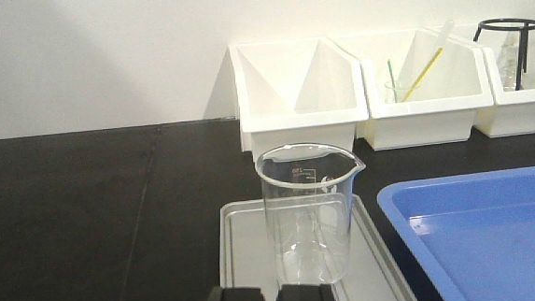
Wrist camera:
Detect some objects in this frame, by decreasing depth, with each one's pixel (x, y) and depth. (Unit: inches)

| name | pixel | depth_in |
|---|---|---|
| white plastic bin | [298, 91] | 29.6 |
| small glass beaker | [397, 92] | 28.5 |
| clear bottle | [507, 60] | 25.0 |
| white plastic bin | [444, 106] | 22.2 |
| clear glass beaker | [307, 189] | 12.4 |

